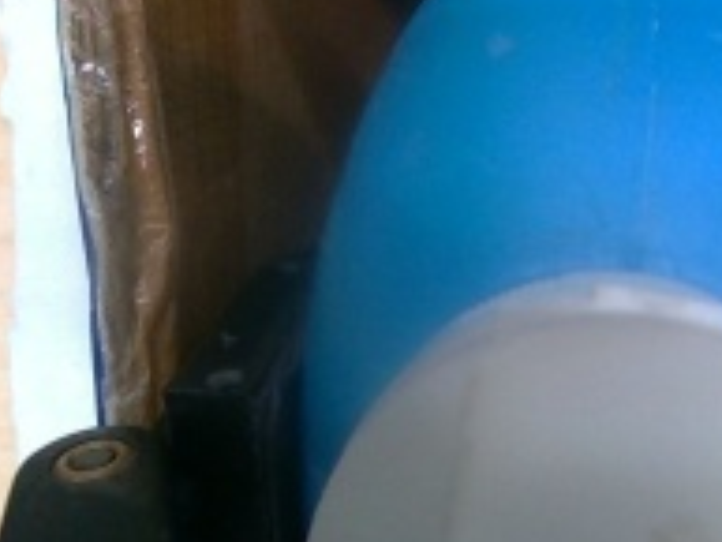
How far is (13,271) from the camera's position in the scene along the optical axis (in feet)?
0.980

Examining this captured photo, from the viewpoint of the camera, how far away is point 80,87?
2.66 inches

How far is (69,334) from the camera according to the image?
27.6cm

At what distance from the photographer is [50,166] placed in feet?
0.882

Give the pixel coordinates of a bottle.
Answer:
[611, 192]

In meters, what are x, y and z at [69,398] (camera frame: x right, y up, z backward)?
(-0.092, -0.041, -0.279)

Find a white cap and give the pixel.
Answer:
[619,510]

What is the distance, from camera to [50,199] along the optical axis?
0.270 m

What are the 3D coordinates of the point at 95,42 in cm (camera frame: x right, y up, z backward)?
(-2.0, 1.8, -6.7)

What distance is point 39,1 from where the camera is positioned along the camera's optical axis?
10.24 inches

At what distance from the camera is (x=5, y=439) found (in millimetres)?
311

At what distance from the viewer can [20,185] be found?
0.273m
